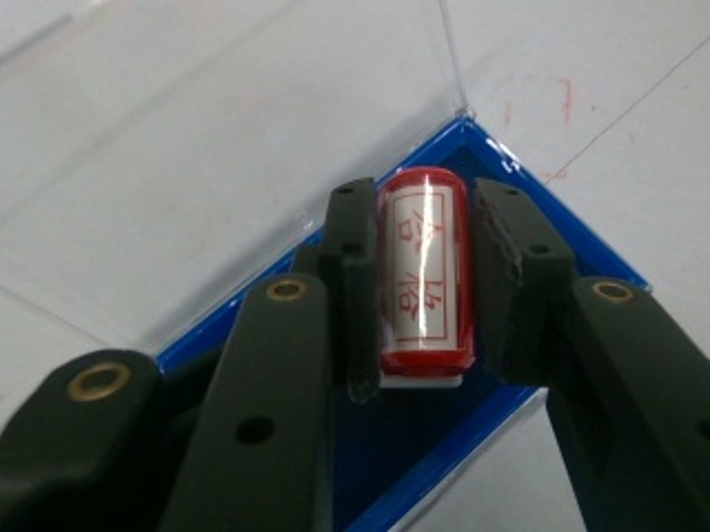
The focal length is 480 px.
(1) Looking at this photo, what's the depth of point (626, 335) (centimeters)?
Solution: About 6.6 cm from the camera.
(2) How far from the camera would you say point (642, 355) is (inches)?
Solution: Depth: 2.4 in.
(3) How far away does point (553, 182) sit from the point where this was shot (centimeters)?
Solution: Approximately 17.1 cm.
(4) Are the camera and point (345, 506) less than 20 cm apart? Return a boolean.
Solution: True
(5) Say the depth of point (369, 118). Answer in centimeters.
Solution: Somewhere near 18.7 cm.
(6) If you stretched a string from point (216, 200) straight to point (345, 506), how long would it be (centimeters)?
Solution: Around 11.5 cm.
